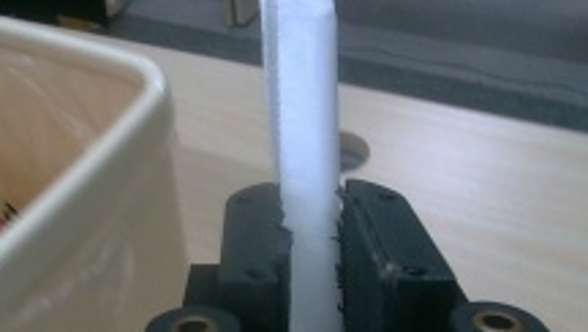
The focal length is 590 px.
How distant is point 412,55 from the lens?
5.976 feet

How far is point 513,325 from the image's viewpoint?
7.2 centimetres

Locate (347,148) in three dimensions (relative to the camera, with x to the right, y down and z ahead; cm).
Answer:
(3.8, -1.3, 43.9)

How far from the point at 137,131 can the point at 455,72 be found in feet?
5.37

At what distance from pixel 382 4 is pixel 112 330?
6.508ft

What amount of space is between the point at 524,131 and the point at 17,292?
1.236 ft

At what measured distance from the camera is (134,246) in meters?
0.24

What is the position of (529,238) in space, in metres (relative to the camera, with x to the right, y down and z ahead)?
(0.141, 0.044, 0.365)

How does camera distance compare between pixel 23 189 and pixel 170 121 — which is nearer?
pixel 170 121

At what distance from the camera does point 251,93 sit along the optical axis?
496mm

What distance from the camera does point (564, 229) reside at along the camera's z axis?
1.212 ft

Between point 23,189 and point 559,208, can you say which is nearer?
point 23,189

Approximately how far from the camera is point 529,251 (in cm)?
35.7

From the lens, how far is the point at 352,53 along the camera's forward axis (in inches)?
72.25

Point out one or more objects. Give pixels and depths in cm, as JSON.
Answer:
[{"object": "white paper-wrapped straw", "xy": [303, 189], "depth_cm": 9.8}, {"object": "tub", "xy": [74, 270], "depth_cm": 20.1}]

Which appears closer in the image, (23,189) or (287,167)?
(287,167)

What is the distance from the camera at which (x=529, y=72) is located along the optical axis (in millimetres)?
1740

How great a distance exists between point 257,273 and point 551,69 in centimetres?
185.4
